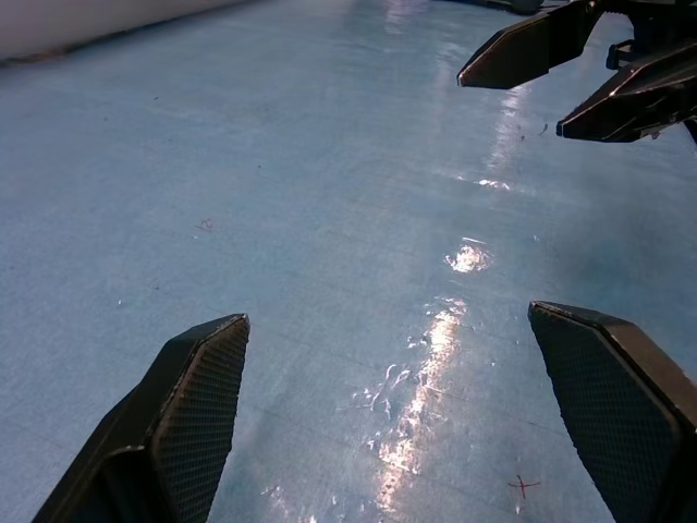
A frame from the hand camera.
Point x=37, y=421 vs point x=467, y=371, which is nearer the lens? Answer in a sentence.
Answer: Point x=37, y=421 is nearer the lens.
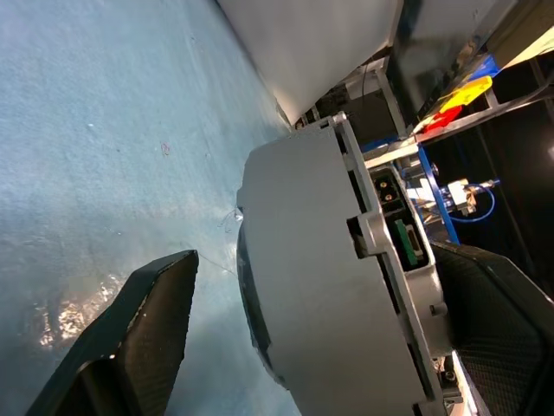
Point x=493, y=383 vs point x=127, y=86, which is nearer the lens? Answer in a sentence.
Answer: Point x=493, y=383 is nearer the lens.
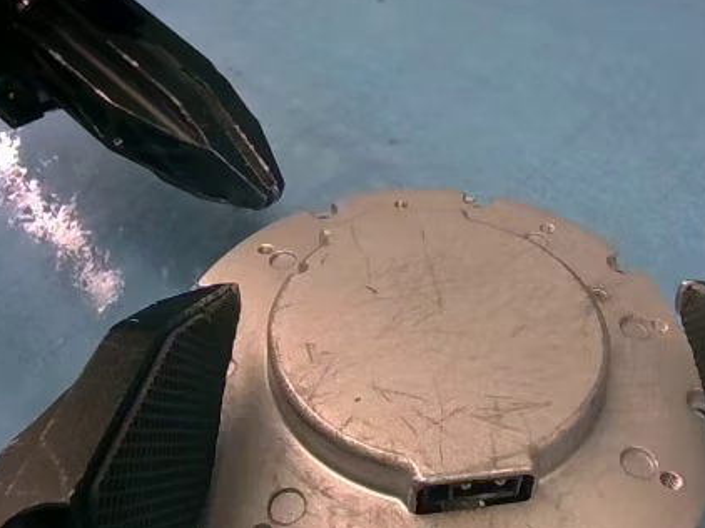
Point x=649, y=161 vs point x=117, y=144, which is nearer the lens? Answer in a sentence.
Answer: Point x=117, y=144 is nearer the lens.
